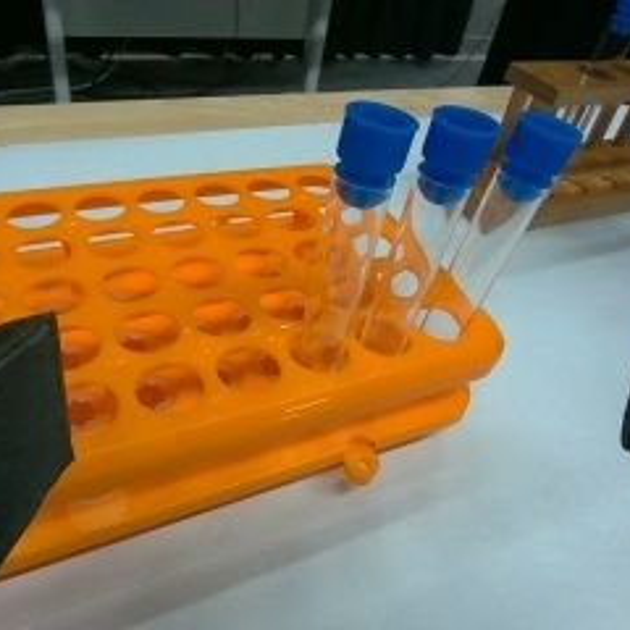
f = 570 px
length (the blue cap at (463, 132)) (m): 0.023
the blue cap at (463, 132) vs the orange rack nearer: blue cap
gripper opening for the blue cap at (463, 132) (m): 0.015
